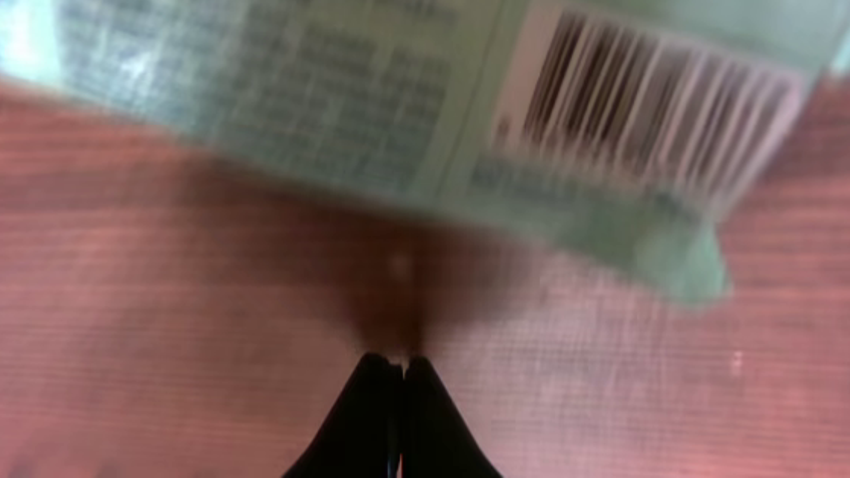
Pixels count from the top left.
Q: Depth of the green wipes packet at pixel (540, 82) from the viewer (inches)? Use a full sentence.
A: Relative to the camera, the green wipes packet at pixel (540, 82) sits at a depth of 2.7 in.
Q: Depth of the barcode at pixel (648, 111) from the viewer (inches)? Use a full sentence.
A: Relative to the camera, the barcode at pixel (648, 111) sits at a depth of 2.7 in.
Q: What's the actual width across the barcode at pixel (648, 111) (inches)? Tell me briefly.
A: The barcode at pixel (648, 111) has a width of 0.8 in.
Q: Along its longest axis, how long is the barcode at pixel (648, 111) (inches)? Use a full sentence.
A: Tip to tip, the barcode at pixel (648, 111) measures about 1.5 in.
